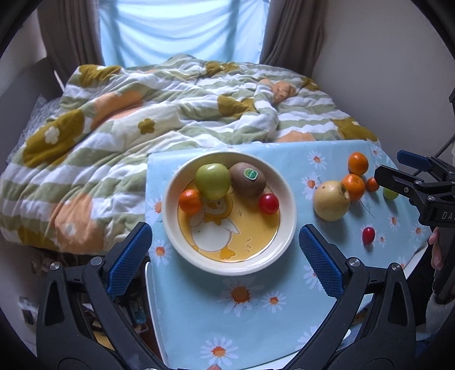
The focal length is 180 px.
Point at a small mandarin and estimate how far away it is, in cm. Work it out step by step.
Position in the image: (190, 201)
Opposite edges: (187, 189), (193, 214)
Span in the image = √((193 − 187)² + (214 − 189)²) = 26 px
True span ≈ 3.8 cm
Distance = focal length × true span ÷ span in the image = 180 × 3.8 ÷ 26 = 26.3 cm
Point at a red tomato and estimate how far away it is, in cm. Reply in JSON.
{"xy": [269, 203], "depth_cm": 25.8}
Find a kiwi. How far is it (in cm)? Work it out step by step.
Position in the image: (246, 180)
Opposite edges: (245, 162), (251, 196)
Span in the image = √((251 − 245)² + (196 − 162)²) = 35 px
True span ≈ 5.6 cm
Distance = focal length × true span ÷ span in the image = 180 × 5.6 ÷ 35 = 28.8 cm
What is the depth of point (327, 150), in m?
0.39
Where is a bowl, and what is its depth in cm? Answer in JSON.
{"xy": [287, 225], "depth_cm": 24.4}
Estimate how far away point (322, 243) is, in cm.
8.1
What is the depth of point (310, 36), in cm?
97.4
